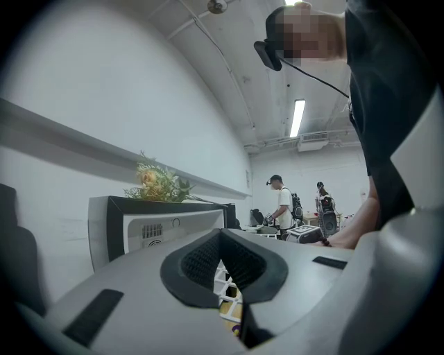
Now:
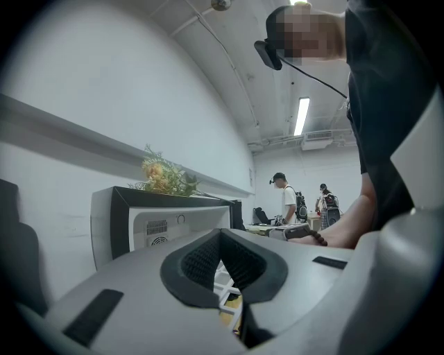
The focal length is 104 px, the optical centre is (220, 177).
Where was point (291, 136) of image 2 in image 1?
[287, 138]
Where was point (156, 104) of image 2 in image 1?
[152, 108]
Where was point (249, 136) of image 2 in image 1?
[245, 138]
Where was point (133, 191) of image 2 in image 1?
[127, 199]
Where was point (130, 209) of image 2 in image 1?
[124, 216]
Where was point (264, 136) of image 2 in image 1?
[260, 138]
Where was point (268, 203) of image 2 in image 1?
[265, 204]
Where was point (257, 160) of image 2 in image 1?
[253, 162]
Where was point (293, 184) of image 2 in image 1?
[288, 186]
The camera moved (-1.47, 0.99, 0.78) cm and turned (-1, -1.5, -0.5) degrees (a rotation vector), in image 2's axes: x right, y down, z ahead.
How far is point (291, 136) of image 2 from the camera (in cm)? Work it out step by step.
In image 1: (287, 138)
Lens distortion: too large to triangulate
Depth ≈ 269.7 cm
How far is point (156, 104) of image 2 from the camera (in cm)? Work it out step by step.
In image 1: (152, 108)
Lens distortion: too large to triangulate
Depth ≈ 59.3 cm
